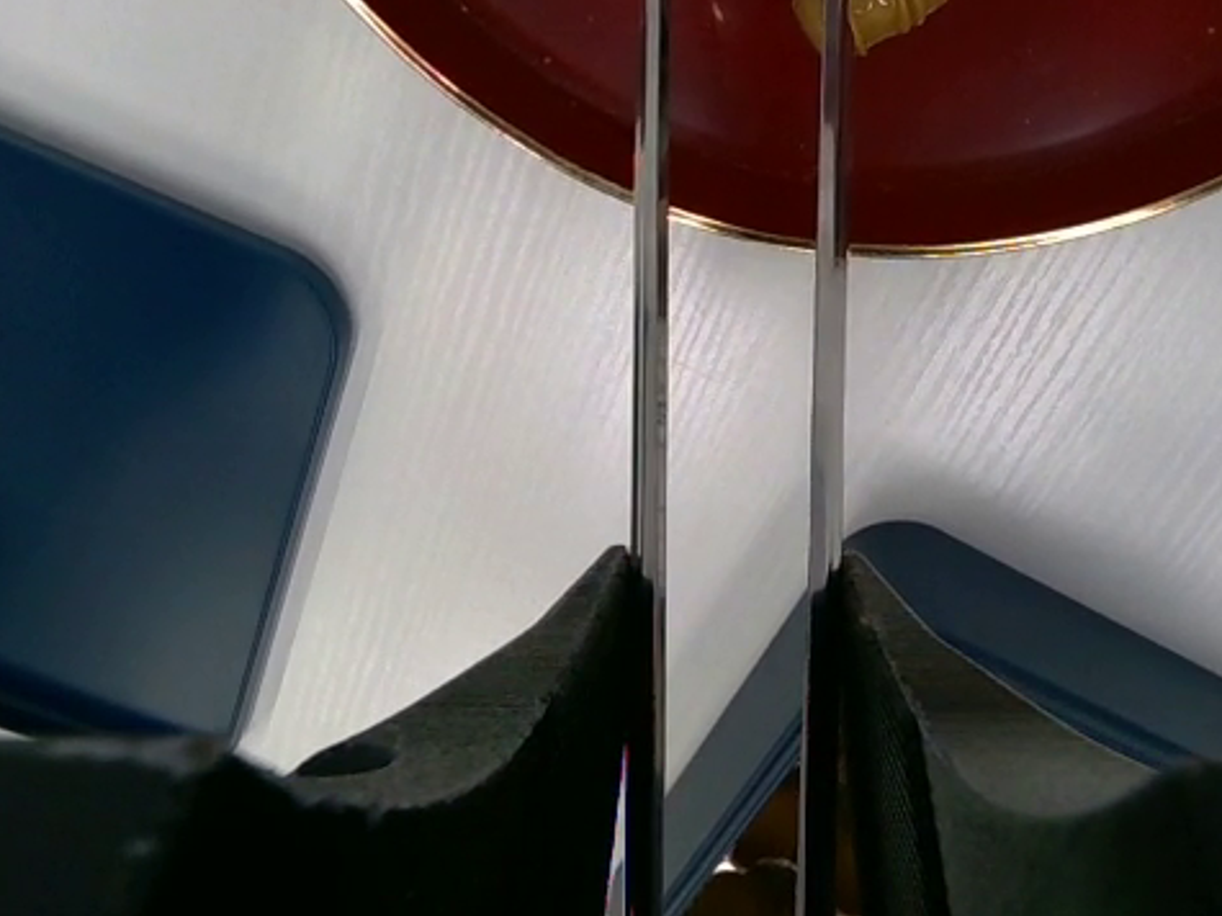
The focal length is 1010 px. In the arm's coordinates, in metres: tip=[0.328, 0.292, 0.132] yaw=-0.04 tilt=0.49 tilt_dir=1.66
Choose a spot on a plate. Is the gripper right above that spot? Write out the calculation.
Plate: pixel (1156, 24)
Where the gripper would land: (773, 342)
Error right in the picture: about 0.082 m
Error up in the picture: about 0.076 m
Picture right, in the arm's axes = (cos(yaw), sin(yaw)) = (cos(-0.04), sin(-0.04)) = (0.999, -0.040)
Picture up, in the arm's axes = (-sin(yaw), cos(yaw)) = (0.040, 0.999)
Move = error right * picture right + error up * picture up = 0.082 * (0.999, -0.040) + 0.076 * (0.040, 0.999) = (0.085, 0.073) m
Goal = tip + move = (0.328, 0.292) + (0.085, 0.073) = (0.413, 0.365) m
Distance to move = sqrt(0.085^2 + 0.073^2) = 0.112 m
Lined up (within 0.02 m)? 0.112 >= 0.02, so no
